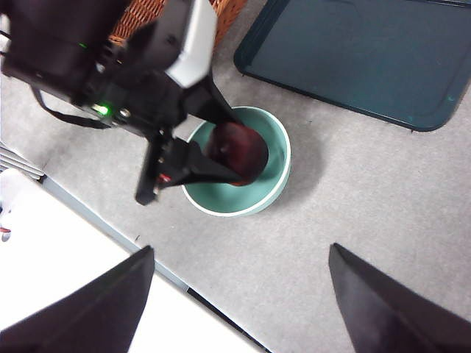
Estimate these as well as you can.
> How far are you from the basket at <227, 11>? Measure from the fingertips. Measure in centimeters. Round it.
Measured from the fingertips, the basket at <227, 11> is 40 centimeters away.
